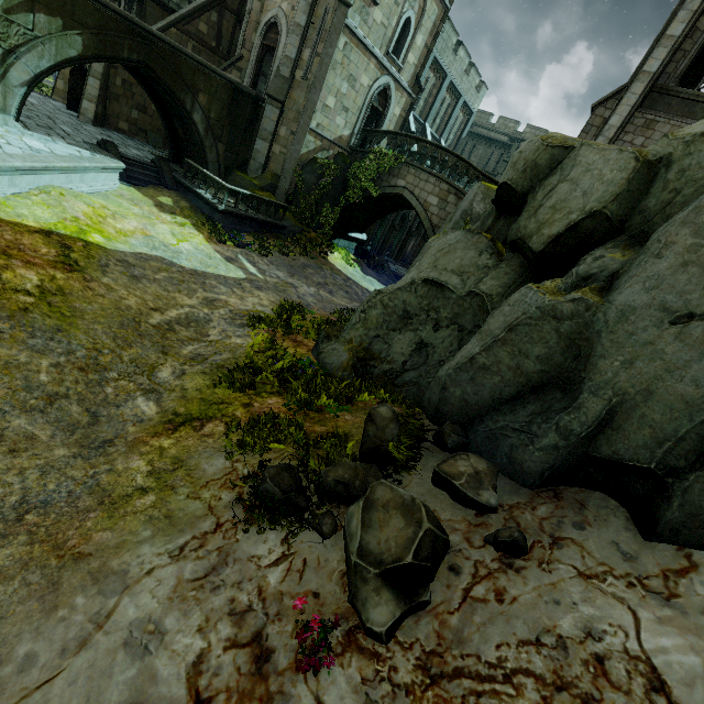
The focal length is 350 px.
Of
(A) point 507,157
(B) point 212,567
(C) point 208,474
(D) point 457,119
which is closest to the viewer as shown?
(B) point 212,567

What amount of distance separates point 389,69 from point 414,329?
18.9 meters

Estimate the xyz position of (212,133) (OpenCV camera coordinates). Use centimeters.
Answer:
(-683, -1072, 1728)

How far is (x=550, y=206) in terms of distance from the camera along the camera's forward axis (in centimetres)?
629

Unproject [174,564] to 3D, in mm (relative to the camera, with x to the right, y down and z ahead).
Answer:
(-1892, 2266, 3748)

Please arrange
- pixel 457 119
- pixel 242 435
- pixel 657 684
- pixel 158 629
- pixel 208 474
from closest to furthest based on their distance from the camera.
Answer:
pixel 657 684
pixel 158 629
pixel 208 474
pixel 242 435
pixel 457 119

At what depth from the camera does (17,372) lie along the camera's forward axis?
5.51m

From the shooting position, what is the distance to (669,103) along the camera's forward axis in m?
15.0

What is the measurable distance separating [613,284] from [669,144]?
2.11 meters

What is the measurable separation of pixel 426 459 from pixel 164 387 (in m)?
5.17

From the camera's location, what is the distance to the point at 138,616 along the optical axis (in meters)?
3.29

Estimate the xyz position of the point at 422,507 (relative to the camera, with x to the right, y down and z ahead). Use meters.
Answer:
(0.72, 1.57, 3.55)

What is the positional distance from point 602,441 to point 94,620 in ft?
18.0

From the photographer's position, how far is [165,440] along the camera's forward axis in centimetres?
557

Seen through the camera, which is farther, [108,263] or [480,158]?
[480,158]

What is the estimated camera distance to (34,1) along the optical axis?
1137 cm

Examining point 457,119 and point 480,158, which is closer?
point 457,119

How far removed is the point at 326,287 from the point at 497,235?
9.41 metres

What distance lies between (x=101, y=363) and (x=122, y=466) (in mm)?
2640

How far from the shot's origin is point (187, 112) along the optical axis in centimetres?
1605

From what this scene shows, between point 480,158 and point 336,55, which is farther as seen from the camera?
point 480,158

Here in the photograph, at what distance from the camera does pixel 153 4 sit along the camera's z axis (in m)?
19.5

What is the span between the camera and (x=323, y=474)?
449 cm
